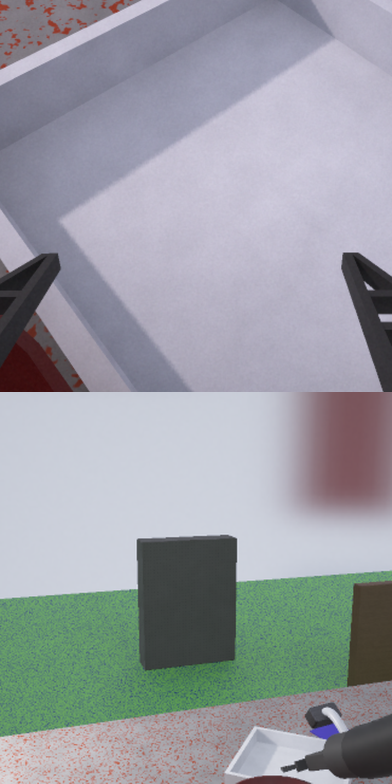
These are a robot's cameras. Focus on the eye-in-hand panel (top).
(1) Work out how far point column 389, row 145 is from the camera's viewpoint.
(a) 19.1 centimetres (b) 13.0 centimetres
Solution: a
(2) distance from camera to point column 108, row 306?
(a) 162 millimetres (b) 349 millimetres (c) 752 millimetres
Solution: a
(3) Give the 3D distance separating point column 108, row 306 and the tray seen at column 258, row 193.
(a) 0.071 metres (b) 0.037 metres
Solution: a
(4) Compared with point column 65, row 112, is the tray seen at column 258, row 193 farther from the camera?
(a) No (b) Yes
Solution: a
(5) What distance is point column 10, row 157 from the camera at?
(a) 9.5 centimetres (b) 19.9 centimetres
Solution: b
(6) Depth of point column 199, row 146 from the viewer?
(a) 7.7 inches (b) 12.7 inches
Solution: a
